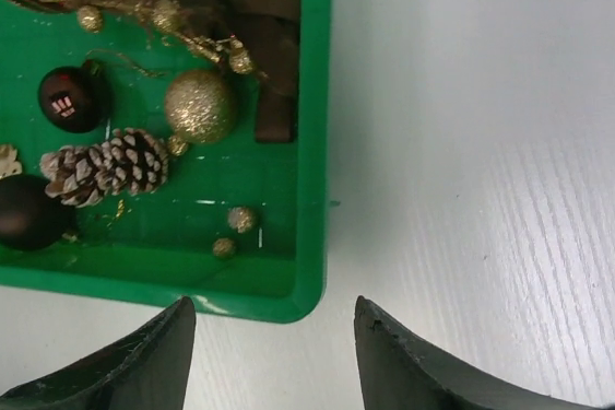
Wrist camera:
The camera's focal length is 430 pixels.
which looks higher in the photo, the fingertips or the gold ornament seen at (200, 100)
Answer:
The gold ornament seen at (200, 100).
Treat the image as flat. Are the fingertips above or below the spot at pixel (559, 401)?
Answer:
Above.
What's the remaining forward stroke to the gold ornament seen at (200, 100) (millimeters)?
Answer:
110 mm.
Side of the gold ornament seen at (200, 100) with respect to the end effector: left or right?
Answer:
Left.
